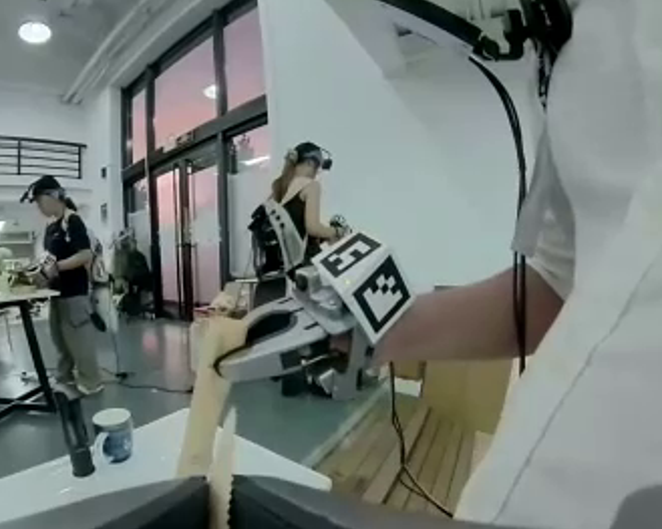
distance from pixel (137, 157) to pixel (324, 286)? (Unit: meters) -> 5.659 m
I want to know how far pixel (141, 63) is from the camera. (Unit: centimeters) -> 425.8 cm
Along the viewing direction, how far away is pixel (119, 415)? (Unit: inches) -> 16.1 in
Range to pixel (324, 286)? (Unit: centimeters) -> 31.3 cm
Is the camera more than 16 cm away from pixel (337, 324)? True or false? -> True
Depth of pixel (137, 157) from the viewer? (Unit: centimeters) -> 455.0 cm
